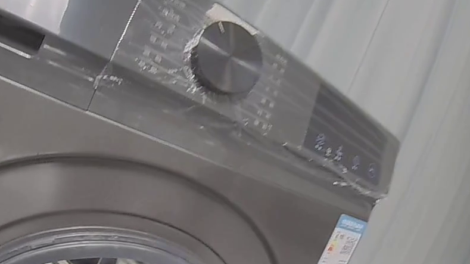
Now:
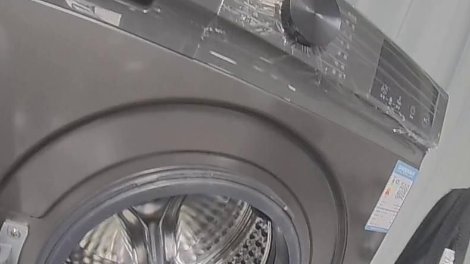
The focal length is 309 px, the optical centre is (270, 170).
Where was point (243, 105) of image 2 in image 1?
[148, 161]
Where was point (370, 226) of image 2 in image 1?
out of view
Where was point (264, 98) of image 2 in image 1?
[173, 152]
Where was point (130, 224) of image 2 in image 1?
out of view
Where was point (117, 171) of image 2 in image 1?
[13, 230]
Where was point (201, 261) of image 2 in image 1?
out of view
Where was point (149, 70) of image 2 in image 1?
[40, 123]
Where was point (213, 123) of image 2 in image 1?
[117, 180]
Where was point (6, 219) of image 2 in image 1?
out of view
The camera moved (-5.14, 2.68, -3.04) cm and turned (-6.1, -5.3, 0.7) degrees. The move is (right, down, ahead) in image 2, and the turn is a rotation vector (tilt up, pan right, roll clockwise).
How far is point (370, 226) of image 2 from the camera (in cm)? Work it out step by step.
Match in image 1: out of view, so can't triangulate
Depth ≈ 44.3 cm
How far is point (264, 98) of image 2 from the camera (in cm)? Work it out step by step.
Match in image 1: (173, 152)
Lens distortion: small
Corrected for the turn = (173, 152) rotated by (6.1, 5.3, -0.7) degrees = (202, 120)
Parallax in x = 202 − 264 = -62 px
Pixels from centre = 202 − 270 = -68 px
Depth = (focal length × move right − pixels from centre × move ahead) ÷ parallax = (309 × (-5.14) − (-68) × (-3.04)) ÷ (-62) = (-1588.26 − 206.72) ÷ (-62) = -1794.98 ÷ (-62) = 29.0 cm
